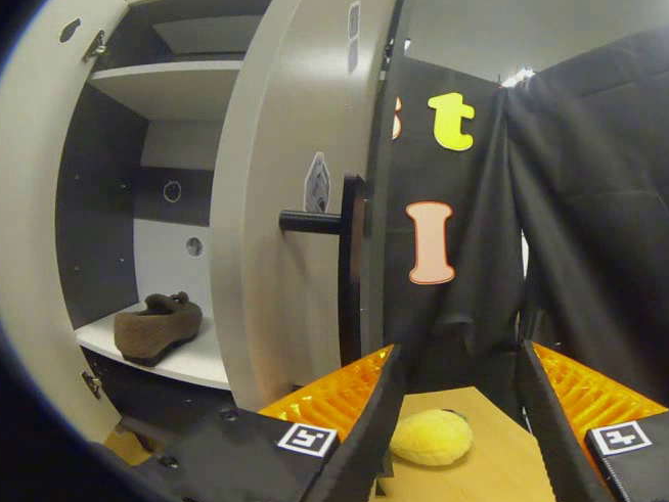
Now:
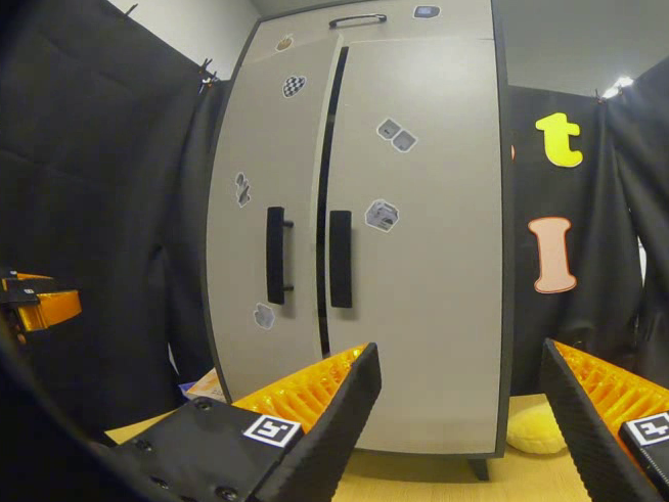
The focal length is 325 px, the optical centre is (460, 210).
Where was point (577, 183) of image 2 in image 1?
[463, 169]
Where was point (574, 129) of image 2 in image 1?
[468, 111]
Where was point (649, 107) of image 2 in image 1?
[551, 100]
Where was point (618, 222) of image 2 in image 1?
[502, 214]
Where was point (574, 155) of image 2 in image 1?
[464, 139]
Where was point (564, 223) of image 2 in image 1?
[445, 210]
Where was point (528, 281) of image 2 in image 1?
[402, 270]
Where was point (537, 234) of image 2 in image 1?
[415, 219]
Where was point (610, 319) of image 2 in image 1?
[489, 315]
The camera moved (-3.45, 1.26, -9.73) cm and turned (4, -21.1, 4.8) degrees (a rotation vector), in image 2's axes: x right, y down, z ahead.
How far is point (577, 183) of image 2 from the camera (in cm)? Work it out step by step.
Match in image 1: (463, 169)
Lens distortion: small
Without the rotation = (463, 169) rotated by (-4, 21.1, -4.8) degrees = (585, 185)
Disparity in x = 585 − 577 = 8 px, too small to triangulate
Estimated depth ≈ 129.5 cm
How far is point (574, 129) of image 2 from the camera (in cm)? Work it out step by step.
Match in image 1: (468, 111)
Lens distortion: too large to triangulate
Estimated depth ≈ 134.6 cm
